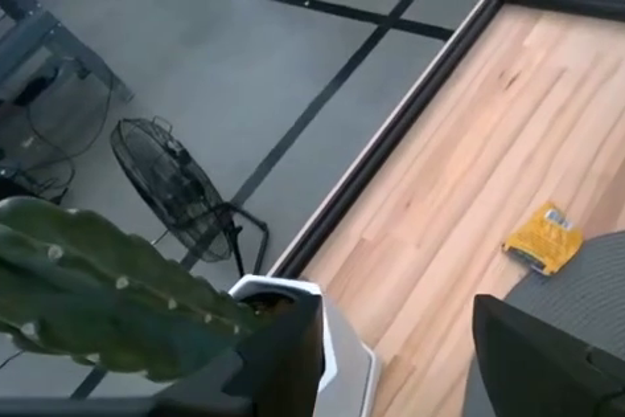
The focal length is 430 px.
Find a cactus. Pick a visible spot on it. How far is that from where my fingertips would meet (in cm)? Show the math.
Where the fingertips would meet: at (401, 317), depth ≈ 11.0 cm
Cactus: at (54, 279), depth ≈ 16.2 cm
Ahead = object depth - fingertip depth = 16.2 - 11.0 = 5.2 cm
Right of the fingertips ≈ -12.7 cm
Down from the fingertips ≈ -0.5 cm
Straight-line distance = sqrt(ahead^2 + right^2 + down^2) = sqrt(5.2^2 + (-12.7)^2 + (-0.5)^2) = 13.7 cm
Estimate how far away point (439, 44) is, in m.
1.857
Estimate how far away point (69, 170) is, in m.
2.252
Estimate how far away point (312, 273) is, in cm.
51.9
